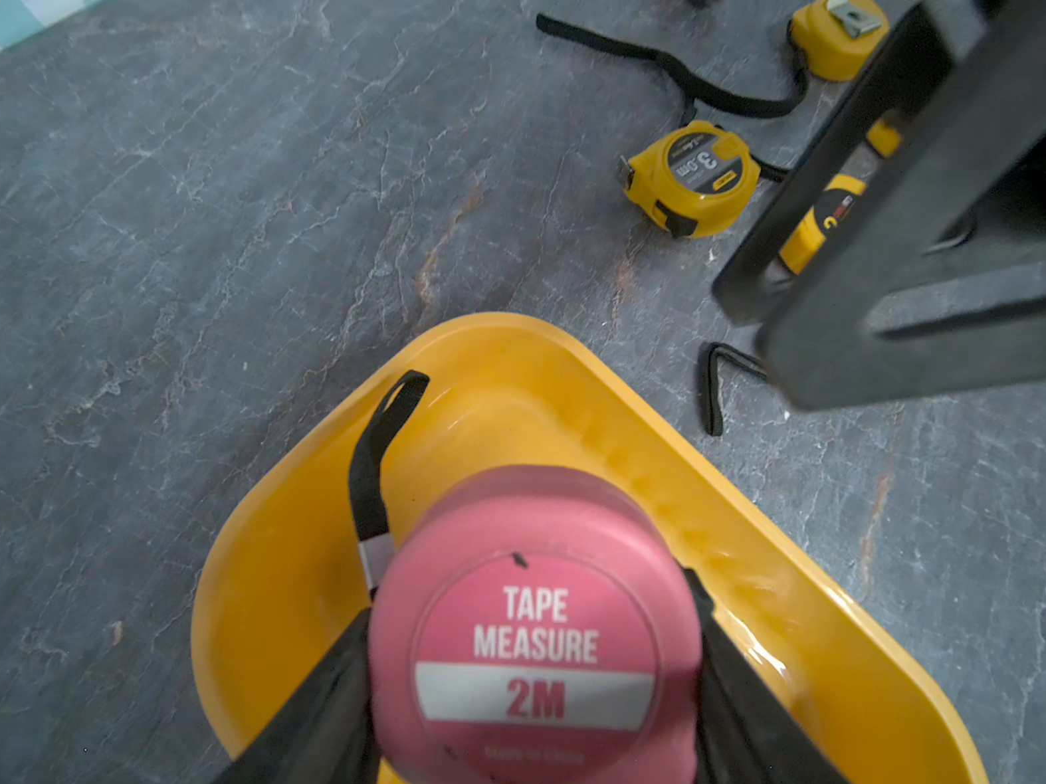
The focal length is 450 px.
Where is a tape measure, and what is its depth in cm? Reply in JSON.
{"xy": [688, 181], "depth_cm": 23.8}
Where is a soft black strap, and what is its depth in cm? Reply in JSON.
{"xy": [745, 106], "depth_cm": 29.0}
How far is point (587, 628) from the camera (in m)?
0.07
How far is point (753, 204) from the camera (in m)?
0.28
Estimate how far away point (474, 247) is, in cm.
25.8
